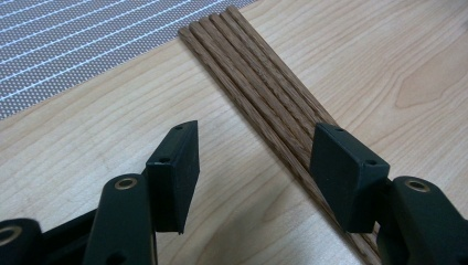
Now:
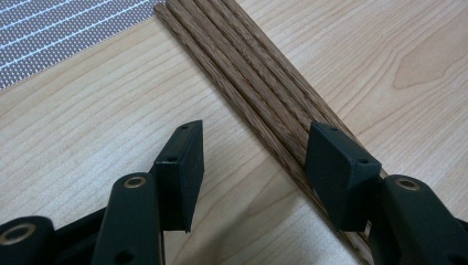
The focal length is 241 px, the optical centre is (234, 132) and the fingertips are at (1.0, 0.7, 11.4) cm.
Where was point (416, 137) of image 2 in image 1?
[417, 153]
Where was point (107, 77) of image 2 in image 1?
[135, 92]
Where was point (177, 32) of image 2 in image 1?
[199, 53]
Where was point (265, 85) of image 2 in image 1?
[279, 103]
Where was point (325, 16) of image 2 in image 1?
[332, 40]
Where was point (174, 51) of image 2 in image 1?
[196, 70]
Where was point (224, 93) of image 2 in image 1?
[242, 109]
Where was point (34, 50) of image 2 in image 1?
[70, 67]
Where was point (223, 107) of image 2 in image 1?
[241, 122]
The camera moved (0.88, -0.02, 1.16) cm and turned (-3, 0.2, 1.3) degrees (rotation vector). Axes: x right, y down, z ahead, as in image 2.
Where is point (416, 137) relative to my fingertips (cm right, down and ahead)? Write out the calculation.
In image 1: (417, 153)
Lens distortion: small
With the camera's turn undone = (417, 153) rotated by (3, -0.2, -1.3) degrees = (415, 136)
Parallax in x = 415 - 416 = -1 px, too small to triangulate
Depth by eye ≈ 12.4 cm
Right of the camera = (x - centre x) × depth / focal length = (416 - 234) × 12.4 / 241 = 9.4 cm
Down from the camera = (y - centre y) × depth / focal length = (137 - 132) × 12.4 / 241 = 0.3 cm
Offset = (right, down, depth) - fingertips = (9.4, 0.3, 12.4) - (1.0, 0.7, 11.4) = (8.4, -0.4, 1.0) cm
Between the fingers? no
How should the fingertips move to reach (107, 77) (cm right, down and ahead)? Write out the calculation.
In image 1: (135, 92)
Lens distortion: small
With the camera's turn undone = (135, 92) rotated by (3, -0.2, -1.3) degrees = (132, 81)
Parallax in x = 132 - 107 = 25 px
Pixels from centre = 132 - 234 = -102 px
Depth = (focal length × move right - pixels from centre × move ahead) / parallax = (241 × 0.88 - (-102) × 1.16) / 25 = (212.08 - (-118.32)) / 25 = 330.4 / 25 = 13.2 cm
Right of the camera = (x - centre x) × depth / focal length = (107 - 234) × 13.2 / 241 = -7.0 cm
Down from the camera = (y - centre y) × depth / focal length = (77 - 132) × 13.2 / 241 = -3.0 cm
Offset = (right, down, depth) - fingertips = (-7.0, -3.0, 13.2) - (1.0, 0.7, 11.4) = (-8.0, -3.7, 1.8) cm
Between the fingers? no
